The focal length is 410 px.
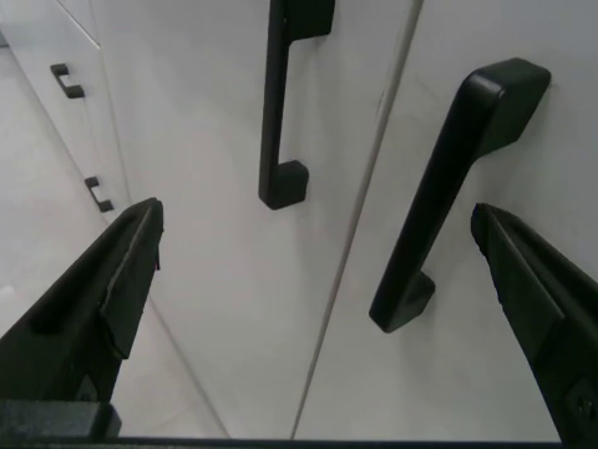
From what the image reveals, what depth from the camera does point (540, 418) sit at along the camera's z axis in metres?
0.14

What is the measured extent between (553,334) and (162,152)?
1.160ft

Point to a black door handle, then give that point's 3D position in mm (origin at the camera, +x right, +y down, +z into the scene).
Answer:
[436,190], at (37, -9, 110)

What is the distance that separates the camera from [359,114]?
15.7 cm

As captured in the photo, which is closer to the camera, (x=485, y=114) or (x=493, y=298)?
(x=485, y=114)

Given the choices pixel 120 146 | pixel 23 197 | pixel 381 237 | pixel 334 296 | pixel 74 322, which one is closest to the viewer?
pixel 74 322

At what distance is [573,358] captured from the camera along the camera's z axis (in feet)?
0.26

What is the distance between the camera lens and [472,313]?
14.3cm

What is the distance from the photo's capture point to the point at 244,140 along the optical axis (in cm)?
24.0

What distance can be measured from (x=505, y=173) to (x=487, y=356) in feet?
0.22

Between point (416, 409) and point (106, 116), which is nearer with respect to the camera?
point (416, 409)

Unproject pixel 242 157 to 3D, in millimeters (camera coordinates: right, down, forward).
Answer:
(-35, -41, 249)

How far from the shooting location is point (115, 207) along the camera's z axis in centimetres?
70.3

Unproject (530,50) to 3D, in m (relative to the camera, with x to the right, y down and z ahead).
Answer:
(0.057, -0.043, 0.101)

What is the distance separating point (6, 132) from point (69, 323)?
1.42 metres

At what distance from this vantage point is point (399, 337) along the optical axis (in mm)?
179

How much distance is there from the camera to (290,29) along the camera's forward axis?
14.5cm

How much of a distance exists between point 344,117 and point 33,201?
107.6 centimetres
